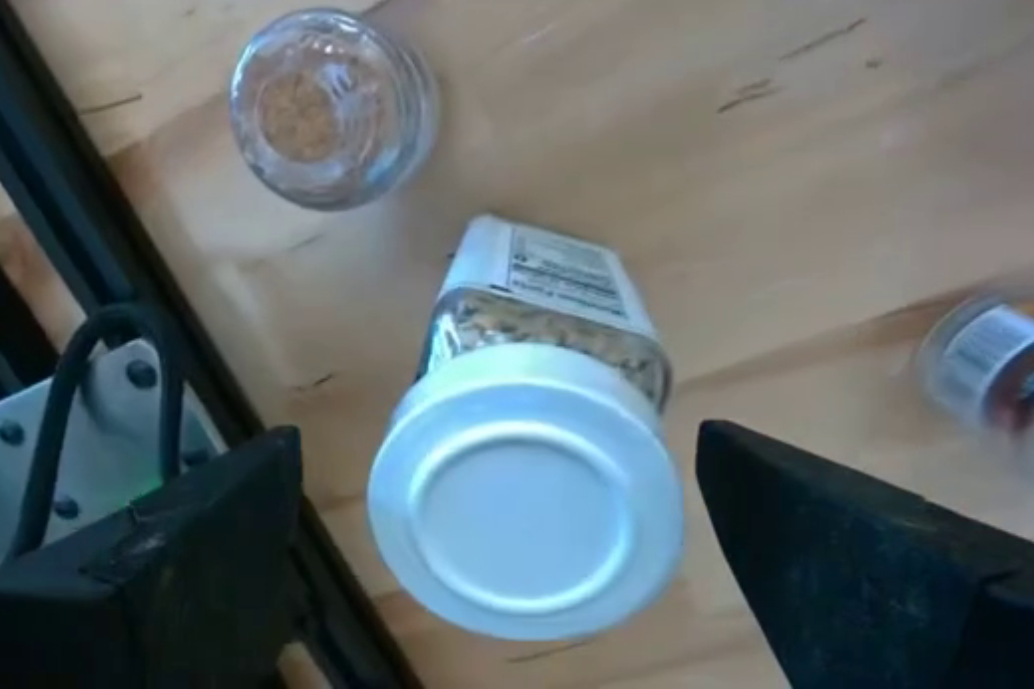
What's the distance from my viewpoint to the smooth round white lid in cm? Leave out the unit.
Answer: 8.3
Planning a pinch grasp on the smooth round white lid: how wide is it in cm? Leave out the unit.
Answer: 4.1
